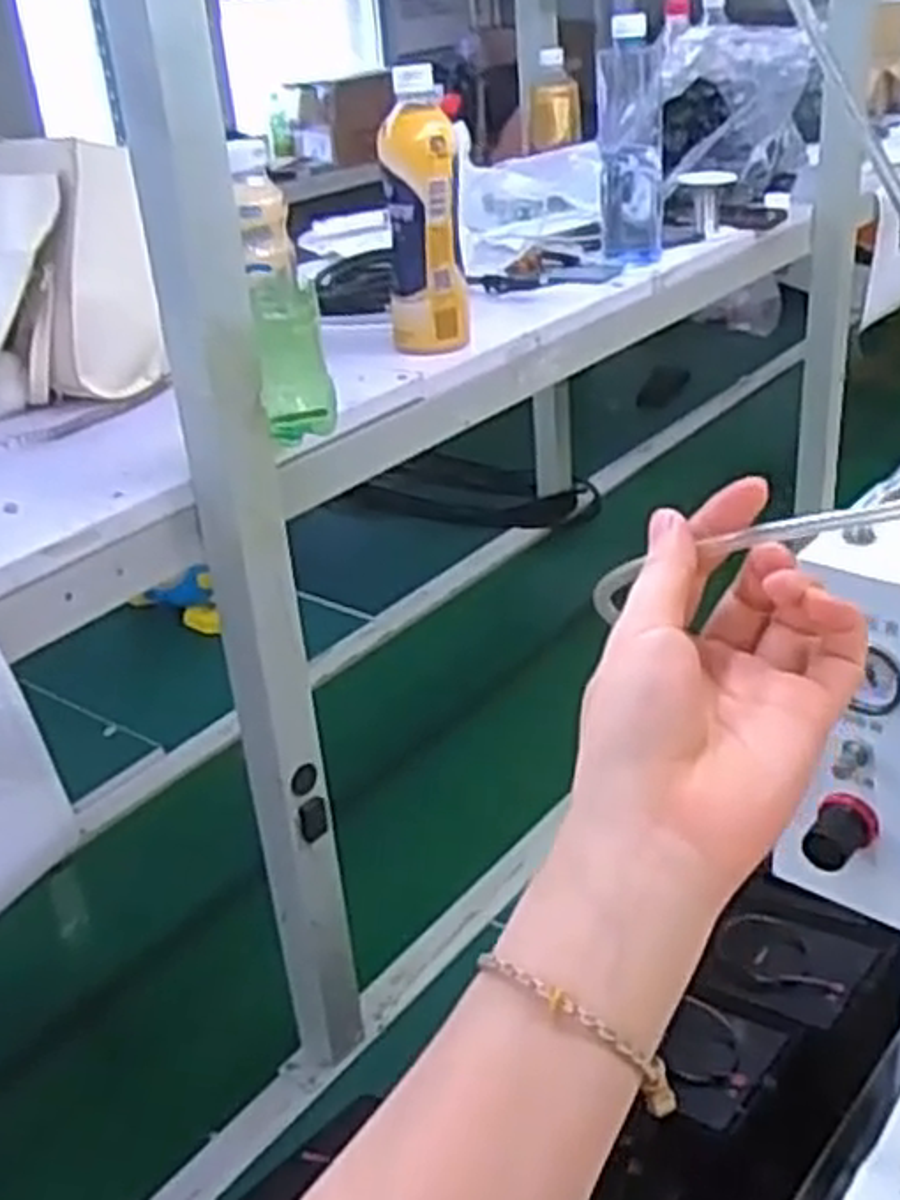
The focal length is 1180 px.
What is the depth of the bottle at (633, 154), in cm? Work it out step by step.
Edge pixels: (626, 11), (633, 266)
Real span ≈ 25.7 cm
Span in pixels = sqrt((633 - 626)^2 + (266 - 11)^2) = 255 px
Depth = focal length * real span / span in pixels = 1180 * 25.7 / 255 = 118.9 cm
